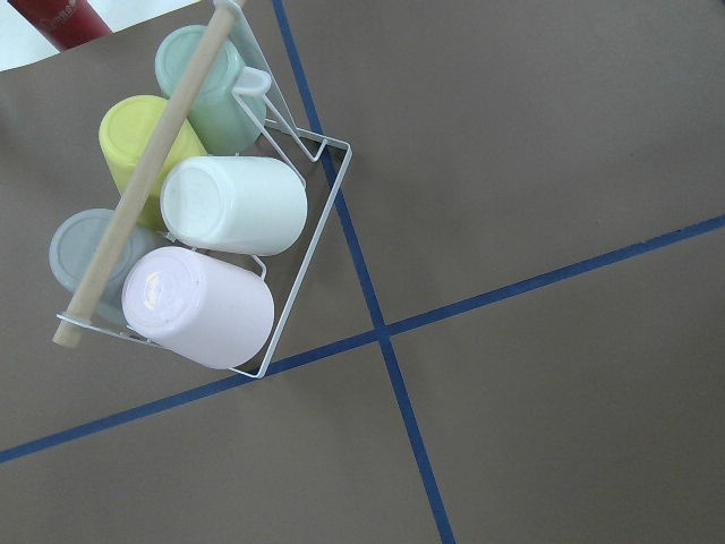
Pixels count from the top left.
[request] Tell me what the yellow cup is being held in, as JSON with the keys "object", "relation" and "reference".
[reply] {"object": "yellow cup", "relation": "in", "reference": "white wire rack"}
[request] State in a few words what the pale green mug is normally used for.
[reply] Drinking hot or cold drinks
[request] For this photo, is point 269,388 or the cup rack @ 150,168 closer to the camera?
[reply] cup rack @ 150,168
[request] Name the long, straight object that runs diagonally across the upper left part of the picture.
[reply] It is a round wooden rod that looks like the handle of the rack.
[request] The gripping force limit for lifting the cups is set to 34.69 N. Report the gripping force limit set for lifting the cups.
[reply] The gripping force limit is 34.69 N.
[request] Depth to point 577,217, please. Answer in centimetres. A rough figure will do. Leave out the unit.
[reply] 46
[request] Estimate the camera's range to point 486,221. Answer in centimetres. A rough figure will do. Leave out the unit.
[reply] 47
